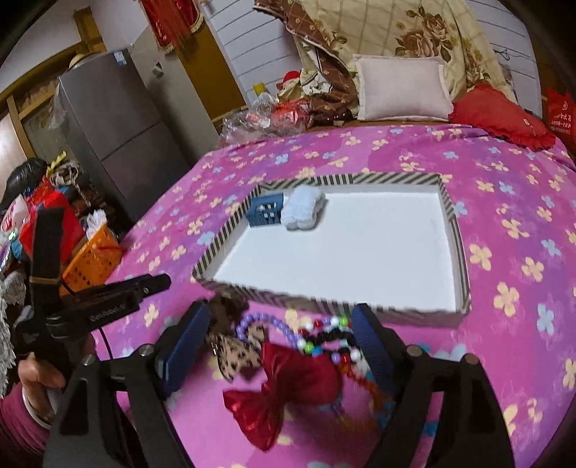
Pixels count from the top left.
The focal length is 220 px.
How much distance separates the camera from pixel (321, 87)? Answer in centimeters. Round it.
About 76 cm
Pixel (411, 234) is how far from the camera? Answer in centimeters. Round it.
About 24 cm
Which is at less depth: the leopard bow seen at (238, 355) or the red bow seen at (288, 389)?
The red bow
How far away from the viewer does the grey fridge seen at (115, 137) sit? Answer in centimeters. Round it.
About 92 cm
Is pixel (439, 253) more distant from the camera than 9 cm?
Yes
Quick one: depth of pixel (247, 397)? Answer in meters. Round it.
About 0.16 m
